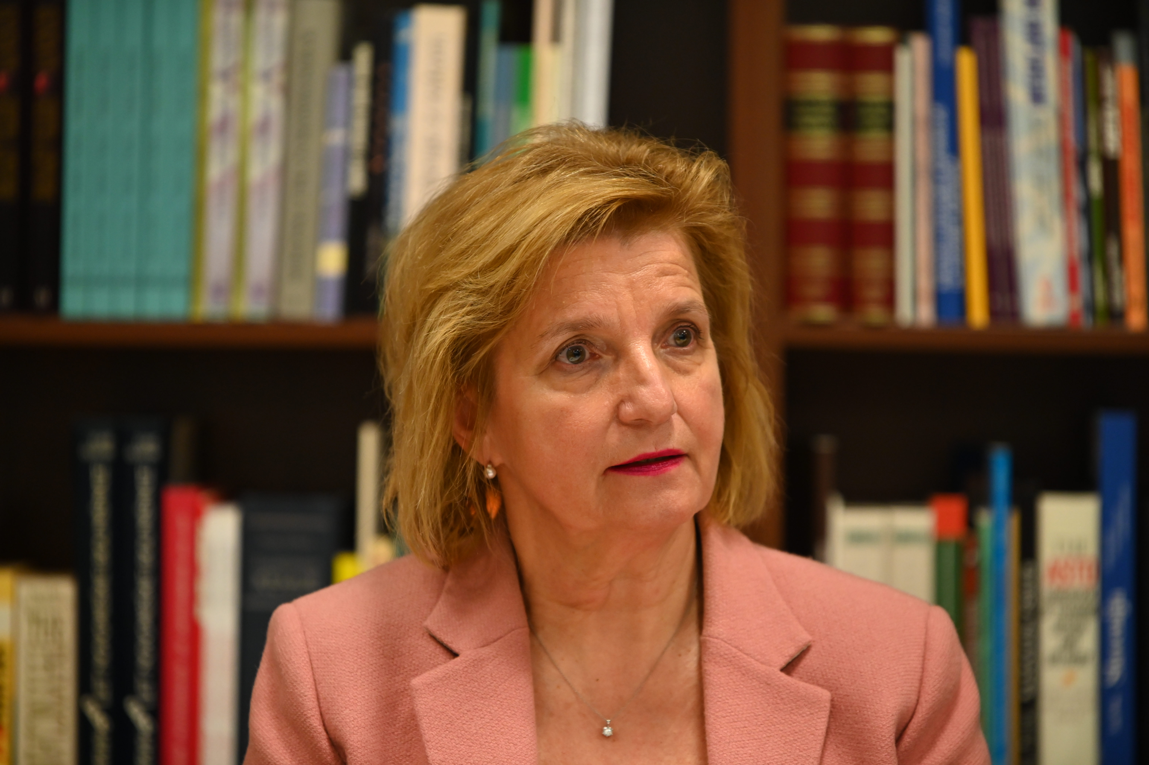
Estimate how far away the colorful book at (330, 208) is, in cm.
517.0
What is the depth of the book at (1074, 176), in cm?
509.0
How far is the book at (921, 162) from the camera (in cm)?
517.8
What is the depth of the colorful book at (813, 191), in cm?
518.0
